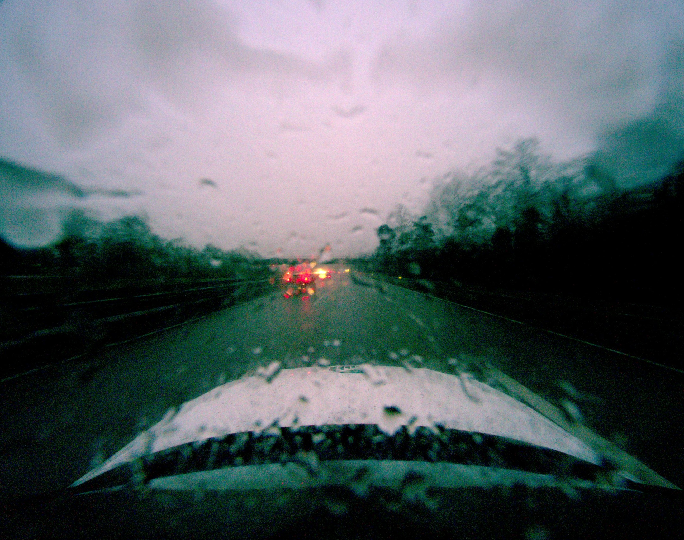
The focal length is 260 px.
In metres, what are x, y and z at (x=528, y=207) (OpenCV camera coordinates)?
(21.84, -7.29, 30.76)

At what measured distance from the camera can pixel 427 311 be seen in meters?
9.81

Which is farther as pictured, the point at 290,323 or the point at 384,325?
the point at 290,323

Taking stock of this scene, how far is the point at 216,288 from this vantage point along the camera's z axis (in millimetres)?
12633

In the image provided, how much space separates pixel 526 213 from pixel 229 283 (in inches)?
1317

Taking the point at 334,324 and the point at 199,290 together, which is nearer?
the point at 334,324

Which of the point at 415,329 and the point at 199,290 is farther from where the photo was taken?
the point at 199,290

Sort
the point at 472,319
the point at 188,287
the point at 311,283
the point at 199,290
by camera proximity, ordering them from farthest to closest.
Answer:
the point at 311,283 → the point at 199,290 → the point at 188,287 → the point at 472,319

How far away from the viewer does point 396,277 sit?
3016 centimetres

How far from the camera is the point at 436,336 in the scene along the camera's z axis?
607 centimetres

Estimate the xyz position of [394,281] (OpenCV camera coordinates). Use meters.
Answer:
(5.68, 1.49, 30.27)

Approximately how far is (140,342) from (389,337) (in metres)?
5.72

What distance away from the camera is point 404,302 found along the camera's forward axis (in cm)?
1205

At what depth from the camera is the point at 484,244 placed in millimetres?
37143

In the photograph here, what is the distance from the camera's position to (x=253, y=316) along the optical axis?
9.08 meters

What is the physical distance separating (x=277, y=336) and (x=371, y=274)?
52.1 metres

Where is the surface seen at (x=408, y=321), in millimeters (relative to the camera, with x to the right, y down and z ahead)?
(1908, 1592, 7860)

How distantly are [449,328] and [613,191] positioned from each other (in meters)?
23.7

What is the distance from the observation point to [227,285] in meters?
14.0

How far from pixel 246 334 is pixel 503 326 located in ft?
23.0

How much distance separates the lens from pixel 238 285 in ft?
50.4

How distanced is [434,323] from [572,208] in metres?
34.0

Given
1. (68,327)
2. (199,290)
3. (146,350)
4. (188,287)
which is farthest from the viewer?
(199,290)
